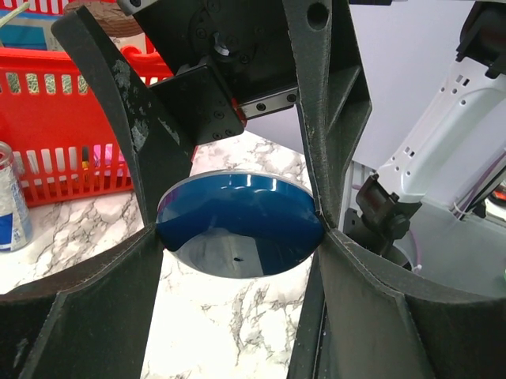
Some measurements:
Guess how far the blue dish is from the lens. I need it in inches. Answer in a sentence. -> The depth at the blue dish is 4.4 inches.
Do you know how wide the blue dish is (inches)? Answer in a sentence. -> The span of the blue dish from edge to edge is 2.6 inches.
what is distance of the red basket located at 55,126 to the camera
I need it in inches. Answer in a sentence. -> From where the picture was taken, the red basket located at 55,126 is about 14.2 inches away.
